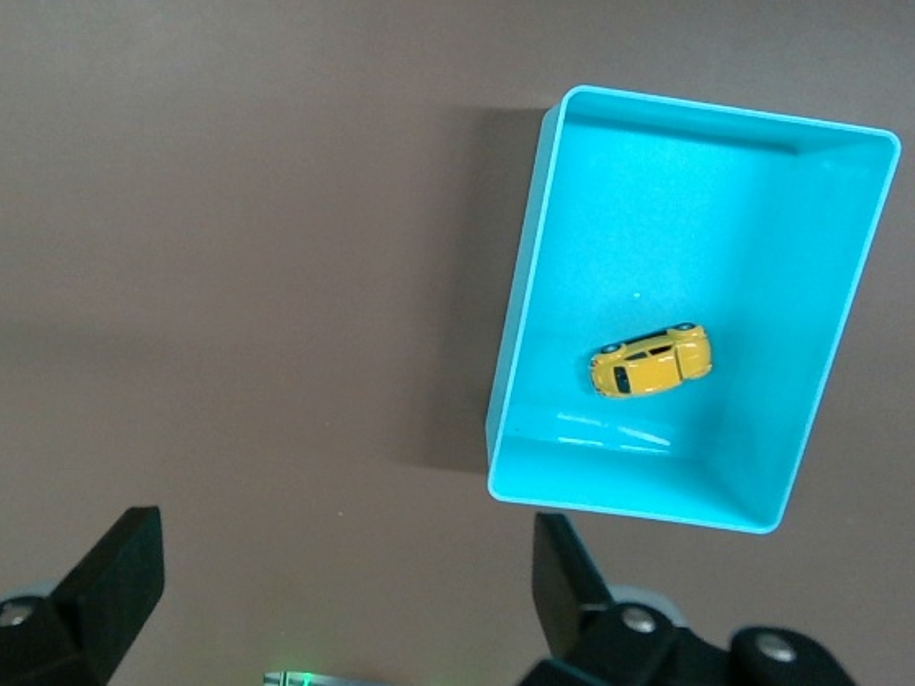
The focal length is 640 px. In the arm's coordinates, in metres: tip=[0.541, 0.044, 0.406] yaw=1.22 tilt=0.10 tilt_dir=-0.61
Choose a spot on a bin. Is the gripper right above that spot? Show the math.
Bin: pixel (522, 308)
Spot straight below the gripper: (390, 265)
Gap right in the image ≈ 0.100 m
Gap up in the image ≈ -0.014 m
Image right, in the arm's axes = (cos(yaw), sin(yaw)) = (cos(1.22), sin(1.22)) = (0.344, 0.939)
Image up, in the arm's axes = (-sin(yaw), cos(yaw)) = (-0.939, 0.344)
Move = gap right · image right + gap up · image up = 0.100 · (0.344, 0.939) + (-0.014) · (-0.939, 0.344) = (0.048, 0.089) m
Goal = tip + move = (0.541, 0.044) + (0.048, 0.089) = (0.589, 0.133) m
Distance to move = √(0.048² + 0.089²) = 0.101 m
Lined up (within 0.02 m)? 0.101 ≥ 0.02, so no
